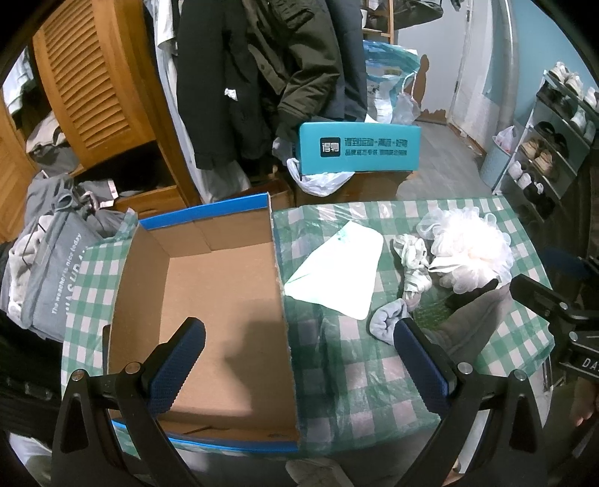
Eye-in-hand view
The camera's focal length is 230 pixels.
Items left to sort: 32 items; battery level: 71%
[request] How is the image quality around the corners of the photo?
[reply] The corners are dark and the view looks curved, as with a wide-angle lens.
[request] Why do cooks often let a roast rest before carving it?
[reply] Resting helps the meat hold on to its juices when it is cut.
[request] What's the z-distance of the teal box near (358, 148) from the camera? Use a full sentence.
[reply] The teal box near (358, 148) is at a depth of 52.9 cm.
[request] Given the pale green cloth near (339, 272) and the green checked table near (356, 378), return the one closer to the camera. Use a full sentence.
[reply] In the depth comparison of the pale green cloth near (339, 272) and the green checked table near (356, 378), the closer one is the green checked table.
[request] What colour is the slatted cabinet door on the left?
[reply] Orange-brown
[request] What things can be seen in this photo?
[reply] There is an open cardboard box, a checked tablecloth, a white fluffy puff, some cloth items, a teal box, hanging clothes, a wooden cabinet, a shoe rack and two dark gripper jaws.
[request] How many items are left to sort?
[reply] 32 items
